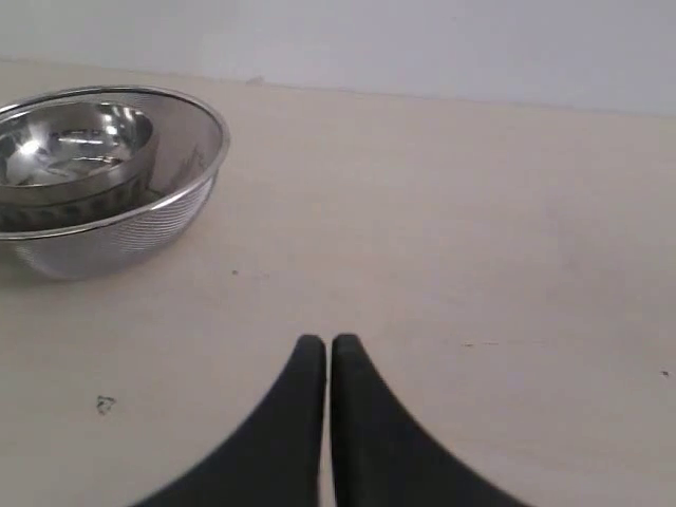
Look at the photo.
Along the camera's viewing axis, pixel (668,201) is 0.460 meters out.
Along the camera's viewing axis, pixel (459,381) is 0.300 meters out.
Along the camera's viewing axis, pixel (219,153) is 0.347 meters out.
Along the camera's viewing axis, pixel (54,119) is 0.441 meters out.
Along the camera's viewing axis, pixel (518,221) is 0.431 meters out.
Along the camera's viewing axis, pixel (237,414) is 0.281 meters out.
